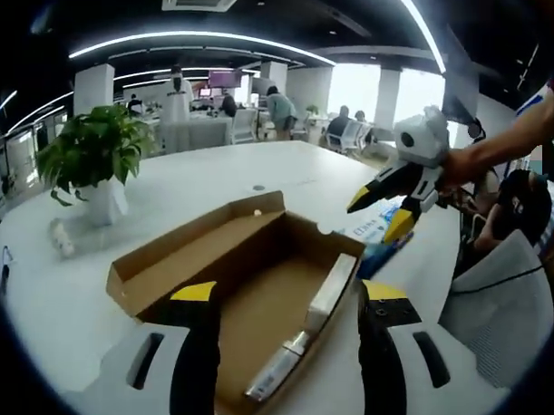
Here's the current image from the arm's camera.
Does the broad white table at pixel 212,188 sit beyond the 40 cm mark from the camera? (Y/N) Y
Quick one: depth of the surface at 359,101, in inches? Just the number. 172.7
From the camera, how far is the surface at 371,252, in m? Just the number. 0.304
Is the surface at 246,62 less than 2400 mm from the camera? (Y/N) N
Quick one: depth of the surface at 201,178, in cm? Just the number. 65.2
